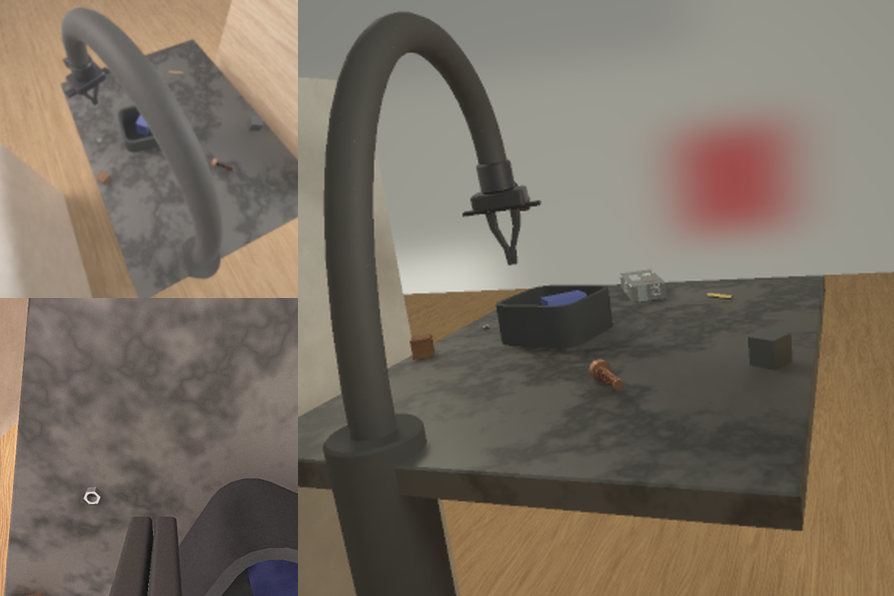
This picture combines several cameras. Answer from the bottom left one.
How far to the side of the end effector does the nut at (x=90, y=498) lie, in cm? It's 4.9 cm to the left.
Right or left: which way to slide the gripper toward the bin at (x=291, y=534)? right
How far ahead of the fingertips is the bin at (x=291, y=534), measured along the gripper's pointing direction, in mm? The bin at (x=291, y=534): 41 mm.
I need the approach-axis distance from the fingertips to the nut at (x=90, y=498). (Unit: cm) About 8.1 cm along the axis.
